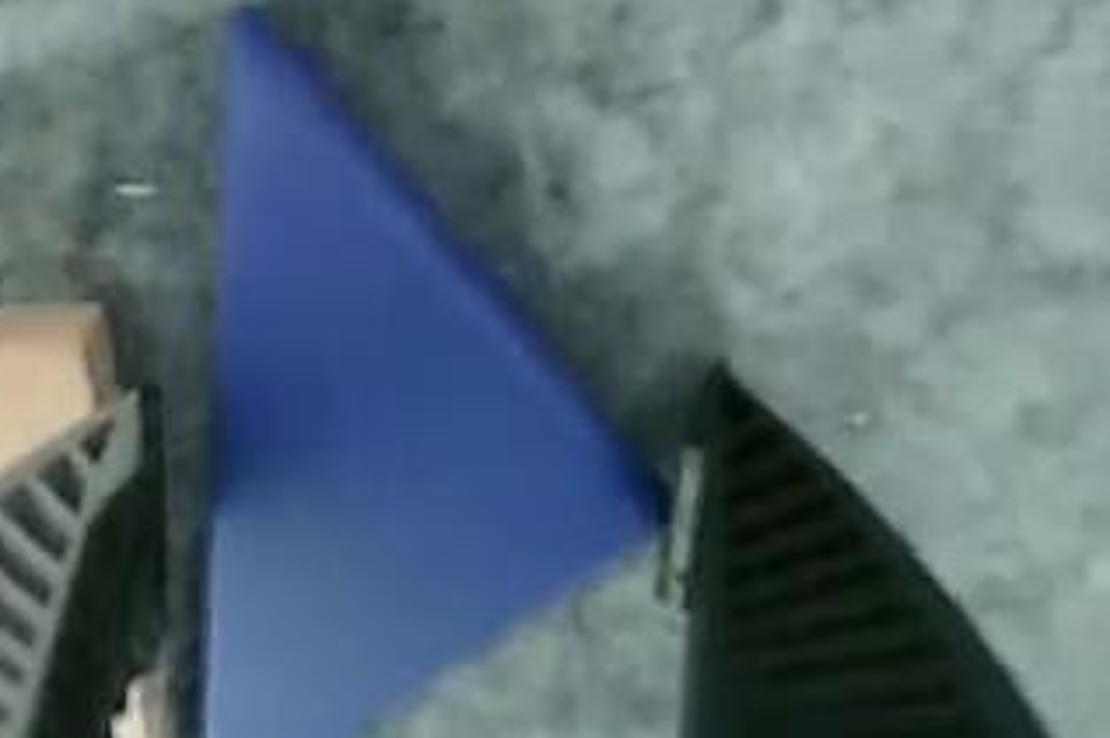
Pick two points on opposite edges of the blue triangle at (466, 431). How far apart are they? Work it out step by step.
Actual size ≈ 2.9 cm
Endpoints: (219, 421), (618, 438)
Size in pixels = √((618 - 219)² + (438 - 421)²) = 399 px
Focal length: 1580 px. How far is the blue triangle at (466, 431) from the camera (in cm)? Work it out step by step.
Distance from the camera = focal length × actual size / size in pixels = 1580 × 2.9 / 399 = 11.5 cm
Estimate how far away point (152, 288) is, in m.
0.116
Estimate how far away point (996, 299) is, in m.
0.108
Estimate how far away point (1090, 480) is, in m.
0.112
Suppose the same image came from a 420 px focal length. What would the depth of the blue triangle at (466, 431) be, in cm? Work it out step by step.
Distance from the camera = focal length × actual size / size in pixels = 420 × 2.9 / 399 = 3.1 cm
